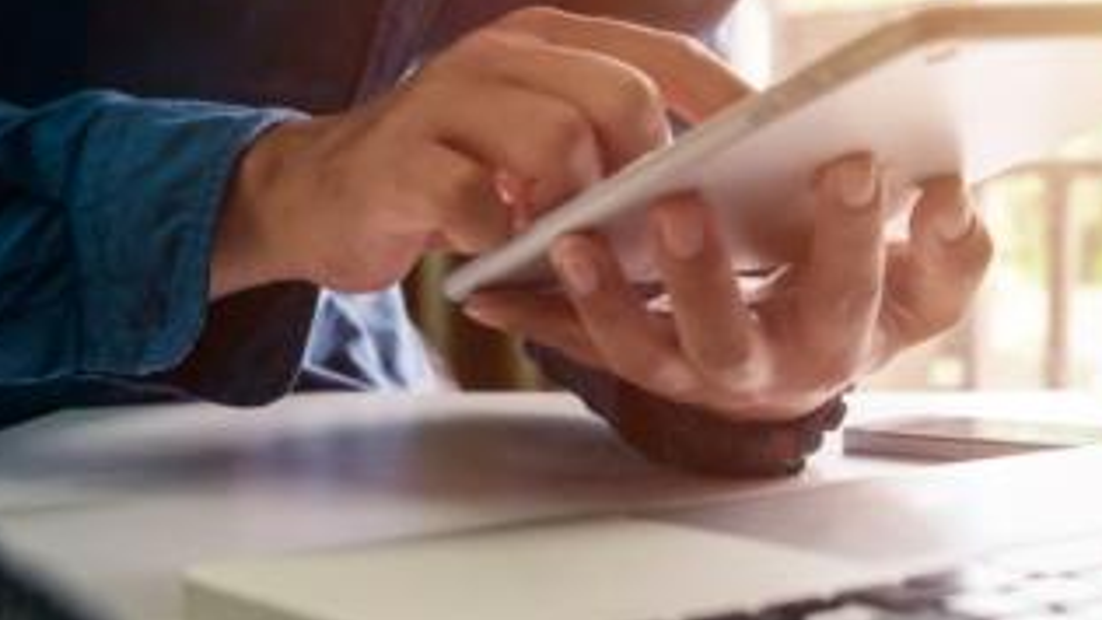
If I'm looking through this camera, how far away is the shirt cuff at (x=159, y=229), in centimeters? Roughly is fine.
Somewhere near 76 cm.

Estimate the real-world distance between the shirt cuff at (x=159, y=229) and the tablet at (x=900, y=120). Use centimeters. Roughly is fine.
Somewhere around 23 cm.

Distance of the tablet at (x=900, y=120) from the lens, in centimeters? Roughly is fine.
About 65 cm from the camera.

